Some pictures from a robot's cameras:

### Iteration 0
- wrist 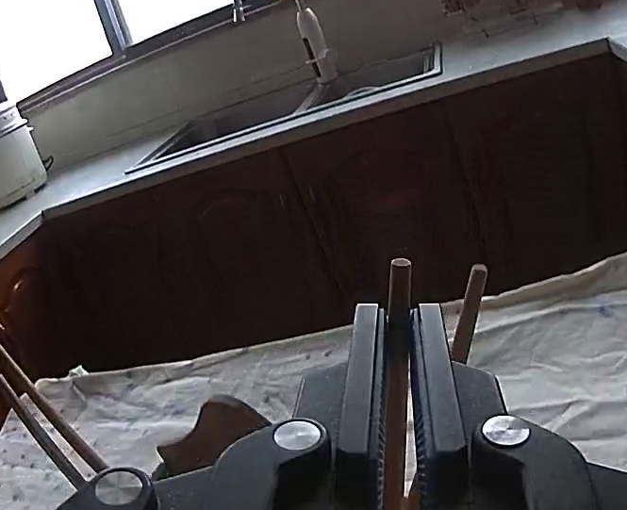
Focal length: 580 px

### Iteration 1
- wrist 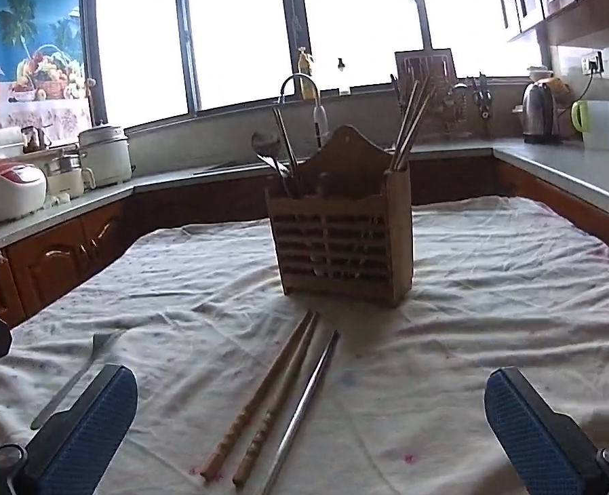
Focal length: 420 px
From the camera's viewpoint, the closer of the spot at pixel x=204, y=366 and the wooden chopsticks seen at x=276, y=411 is the wooden chopsticks seen at x=276, y=411.
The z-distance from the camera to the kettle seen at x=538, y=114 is 50.8 inches.
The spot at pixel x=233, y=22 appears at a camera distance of 82.2 inches.
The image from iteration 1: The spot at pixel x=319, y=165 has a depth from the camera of 19.2 inches.
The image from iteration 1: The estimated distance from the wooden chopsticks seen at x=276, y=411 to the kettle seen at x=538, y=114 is 57.4 inches.
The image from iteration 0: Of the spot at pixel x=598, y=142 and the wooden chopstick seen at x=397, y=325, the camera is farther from the spot at pixel x=598, y=142.
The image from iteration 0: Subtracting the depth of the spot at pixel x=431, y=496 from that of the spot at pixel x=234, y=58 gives 64.1 inches.
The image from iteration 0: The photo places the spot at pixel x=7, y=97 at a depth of 84.2 inches.
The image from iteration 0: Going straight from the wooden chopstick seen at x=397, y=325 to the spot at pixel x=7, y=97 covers 98.0 inches.
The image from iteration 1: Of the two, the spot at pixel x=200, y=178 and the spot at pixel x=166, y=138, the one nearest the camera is the spot at pixel x=200, y=178.
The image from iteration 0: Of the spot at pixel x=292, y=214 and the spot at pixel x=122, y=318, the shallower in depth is the spot at pixel x=292, y=214.
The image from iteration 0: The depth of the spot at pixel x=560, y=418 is 13.9 inches.
